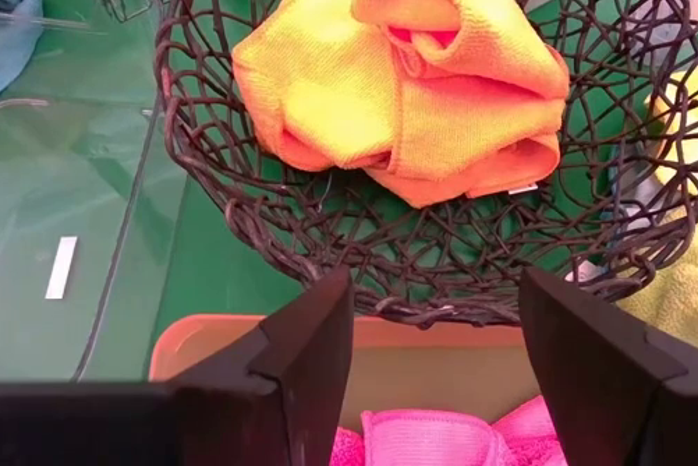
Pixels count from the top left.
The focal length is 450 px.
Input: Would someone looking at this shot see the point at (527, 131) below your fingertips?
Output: No.
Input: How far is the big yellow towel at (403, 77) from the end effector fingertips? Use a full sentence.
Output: The gap between the jaw tips and the big yellow towel at (403, 77) is about 0.17 m.
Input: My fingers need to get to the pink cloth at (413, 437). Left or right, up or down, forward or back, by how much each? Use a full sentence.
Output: The fingertips will meet the pink cloth at (413, 437) after a gripper-frame move of 0.00 m left, 0.15 m down and 0.09 m forward.
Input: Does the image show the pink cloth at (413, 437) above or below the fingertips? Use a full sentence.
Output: In the image, the pink cloth at (413, 437) is below the fingertips.
